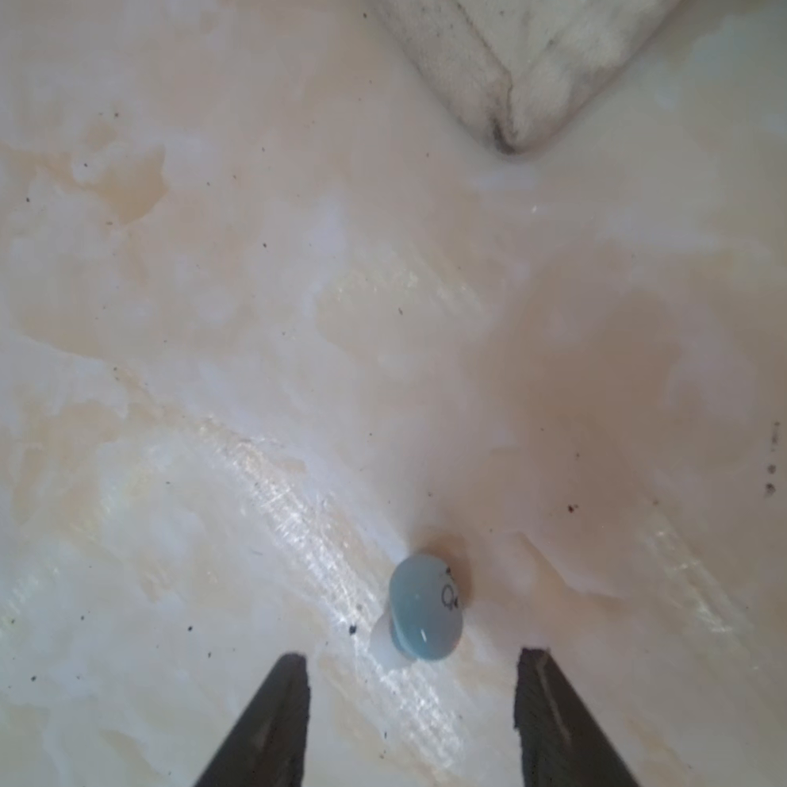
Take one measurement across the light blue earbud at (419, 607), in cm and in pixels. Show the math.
Actual span: about 1.5 cm
Opposite edges: (391, 610), (460, 603)
Span in pixels = sqrt((460 - 391)^2 + (610 - 603)^2) = 69 px
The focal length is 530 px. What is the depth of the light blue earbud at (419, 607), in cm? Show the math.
Depth = focal length * actual span / span in pixels = 530 * 1.5 / 69 = 11.5 cm
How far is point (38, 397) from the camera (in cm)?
14.7
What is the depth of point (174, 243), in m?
0.135
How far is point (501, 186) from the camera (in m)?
0.117
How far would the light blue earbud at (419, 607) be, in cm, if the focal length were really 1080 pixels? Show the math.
Depth = focal length * actual span / span in pixels = 1080 * 1.5 / 69 = 23.5 cm
